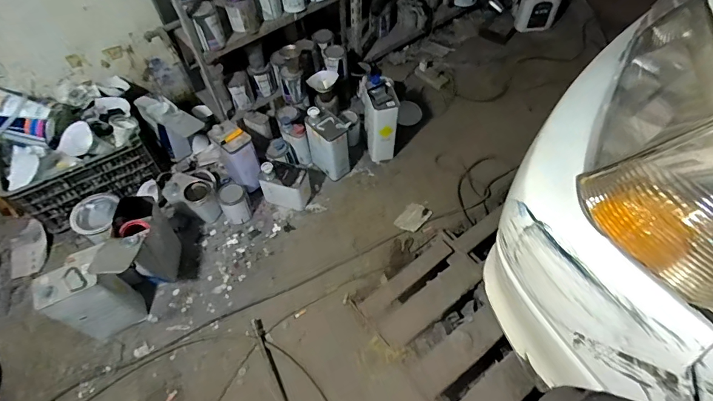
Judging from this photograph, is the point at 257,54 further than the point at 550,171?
Yes

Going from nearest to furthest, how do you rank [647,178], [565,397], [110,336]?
[647,178], [565,397], [110,336]

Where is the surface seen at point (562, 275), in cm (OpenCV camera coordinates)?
(36.2, 13.1, 68.5)

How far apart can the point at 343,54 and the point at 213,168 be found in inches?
31.86

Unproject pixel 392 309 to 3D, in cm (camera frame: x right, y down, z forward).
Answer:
(12.8, 38.5, 138.2)

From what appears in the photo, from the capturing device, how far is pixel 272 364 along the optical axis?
4.146 feet

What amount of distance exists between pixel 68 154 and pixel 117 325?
0.653m

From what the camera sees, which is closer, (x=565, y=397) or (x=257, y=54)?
(x=565, y=397)

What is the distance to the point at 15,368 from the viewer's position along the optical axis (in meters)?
1.342

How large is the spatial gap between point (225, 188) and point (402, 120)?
0.961m

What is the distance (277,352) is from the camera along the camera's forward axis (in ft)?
4.235

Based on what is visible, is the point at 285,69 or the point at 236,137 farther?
the point at 285,69

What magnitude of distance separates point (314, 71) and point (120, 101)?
0.865 m

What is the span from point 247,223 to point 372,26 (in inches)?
49.70

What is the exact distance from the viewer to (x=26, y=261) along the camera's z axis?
1.517 m

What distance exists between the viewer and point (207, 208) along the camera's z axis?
154.5 cm

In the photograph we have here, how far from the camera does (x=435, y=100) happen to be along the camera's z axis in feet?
6.668

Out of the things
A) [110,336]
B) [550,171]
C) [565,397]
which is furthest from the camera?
[110,336]

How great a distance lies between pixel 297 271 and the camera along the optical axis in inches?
57.98

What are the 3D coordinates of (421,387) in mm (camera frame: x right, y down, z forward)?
(203, 585, 1217)

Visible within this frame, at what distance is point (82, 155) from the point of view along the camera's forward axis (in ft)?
4.760

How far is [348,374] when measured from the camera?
1.250 m

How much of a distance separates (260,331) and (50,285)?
628 mm
